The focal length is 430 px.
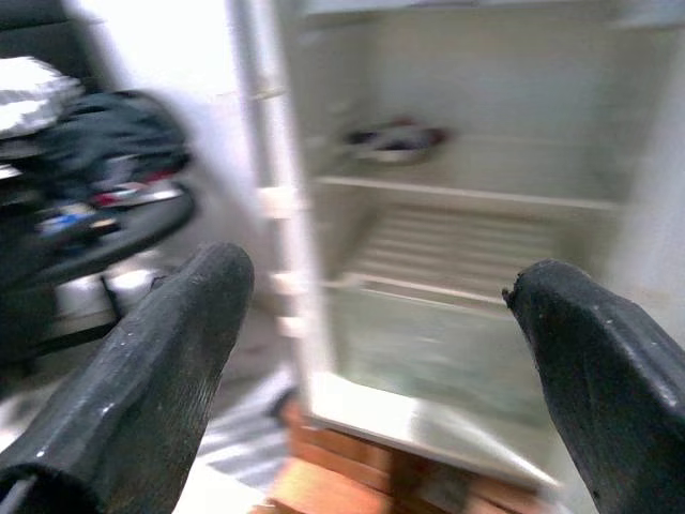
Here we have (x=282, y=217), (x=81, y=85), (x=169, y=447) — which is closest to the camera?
(x=169, y=447)

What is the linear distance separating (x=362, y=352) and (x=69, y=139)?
73.6 centimetres

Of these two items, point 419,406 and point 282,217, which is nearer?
point 282,217

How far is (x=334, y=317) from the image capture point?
2.285 ft

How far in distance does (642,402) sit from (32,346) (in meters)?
1.092

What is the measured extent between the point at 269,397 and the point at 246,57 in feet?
2.700

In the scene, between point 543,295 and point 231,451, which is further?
point 231,451

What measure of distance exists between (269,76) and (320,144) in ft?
0.466

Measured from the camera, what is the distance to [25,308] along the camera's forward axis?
0.846m

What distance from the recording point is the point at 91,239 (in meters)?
0.855

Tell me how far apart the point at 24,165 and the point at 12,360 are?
390 millimetres

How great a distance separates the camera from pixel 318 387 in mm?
718

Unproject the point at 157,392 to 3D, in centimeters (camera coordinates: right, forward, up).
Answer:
(-2.6, 6.1, -2.0)

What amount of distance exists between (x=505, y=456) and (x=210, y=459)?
61.1 centimetres

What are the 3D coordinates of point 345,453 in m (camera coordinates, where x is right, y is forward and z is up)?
(0.005, 0.769, -0.360)

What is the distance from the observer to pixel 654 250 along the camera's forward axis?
0.400m

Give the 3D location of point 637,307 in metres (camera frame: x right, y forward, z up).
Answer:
(0.050, 0.072, -0.009)

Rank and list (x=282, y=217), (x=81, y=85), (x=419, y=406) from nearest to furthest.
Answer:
(x=282, y=217), (x=419, y=406), (x=81, y=85)

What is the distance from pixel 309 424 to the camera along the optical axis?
2.445 ft

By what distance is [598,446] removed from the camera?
70mm

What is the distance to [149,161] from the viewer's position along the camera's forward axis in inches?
36.98

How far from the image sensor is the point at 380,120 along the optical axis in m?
0.735

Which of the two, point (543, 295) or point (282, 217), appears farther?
point (282, 217)
